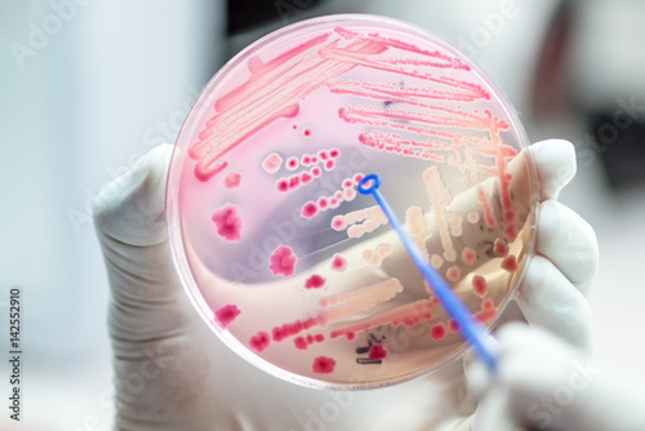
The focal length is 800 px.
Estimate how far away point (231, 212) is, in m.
0.190
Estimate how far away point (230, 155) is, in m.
0.188
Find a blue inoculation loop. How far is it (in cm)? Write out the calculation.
Pixel: (437, 283)
Edge pixels: (363, 180), (494, 368)
Size in the image = √((494 − 363)² + (368 − 180)²) = 229 px
True size ≈ 5.3 cm
Distance from the camera = focal length × true size / size in the image = 800 × 5.3 / 229 = 18.5 cm
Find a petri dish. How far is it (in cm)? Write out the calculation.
Pixel: (316, 218)
Edge pixels: (244, 358), (450, 48)
Size in the image = √((450 − 244)² + (358 − 48)²) = 372 px
True size ≈ 8.8 cm
Distance from the camera = focal length × true size / size in the image = 800 × 8.8 / 372 = 18.9 cm
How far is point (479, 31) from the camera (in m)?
0.246
